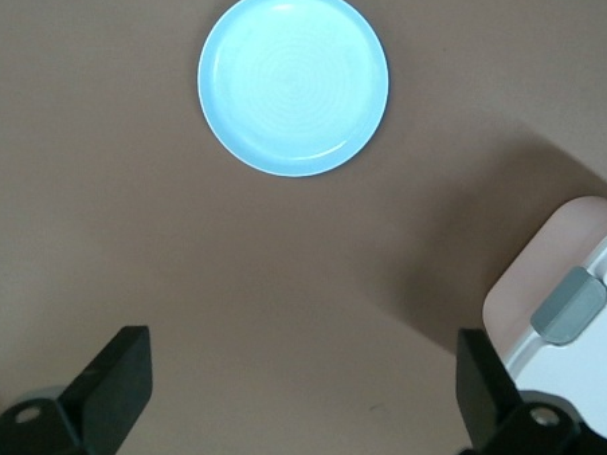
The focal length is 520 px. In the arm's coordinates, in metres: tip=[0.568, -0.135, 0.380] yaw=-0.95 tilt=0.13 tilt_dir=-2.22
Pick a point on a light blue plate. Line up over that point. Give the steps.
Light blue plate: at (294, 70)
Going straight down, the gripper lands at: (311, 143)
Gap right in the image ≈ -0.014 m
Gap up in the image ≈ 0.074 m
Image right, in the arm's axes = (cos(yaw), sin(yaw)) = (cos(-0.95), sin(-0.95)) = (0.582, -0.813)
Image up, in the arm's axes = (-sin(yaw), cos(yaw)) = (0.813, 0.582)
Move = gap right × image right + gap up × image up = -0.014 × (0.582, -0.813) + 0.074 × (0.813, 0.582) = (0.052, 0.054) m
New position = tip + move = (0.568, -0.135) + (0.052, 0.054) = (0.620, -0.081) m
Length of the move = √(0.052² + 0.054²) = 0.075 m
Lined up before moving (within 0.02 m)? 0.075 ≥ 0.02, so no
